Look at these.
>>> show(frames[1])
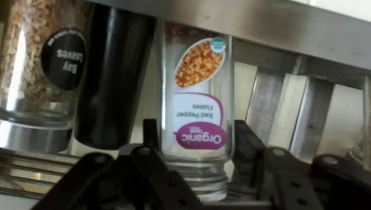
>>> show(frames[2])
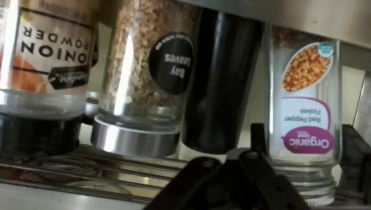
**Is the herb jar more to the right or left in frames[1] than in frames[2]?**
left

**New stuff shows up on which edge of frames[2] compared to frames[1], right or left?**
left

